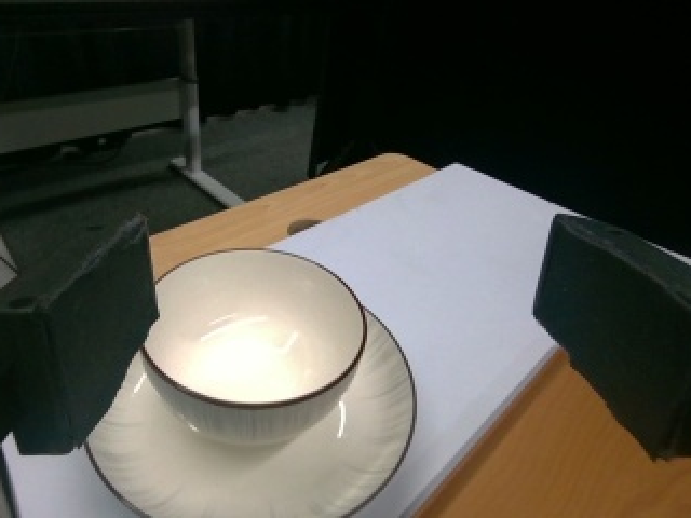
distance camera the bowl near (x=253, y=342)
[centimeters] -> 30.2 cm
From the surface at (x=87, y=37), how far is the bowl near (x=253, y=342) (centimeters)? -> 184.2 cm
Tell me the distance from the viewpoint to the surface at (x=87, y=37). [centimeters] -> 165.7 cm
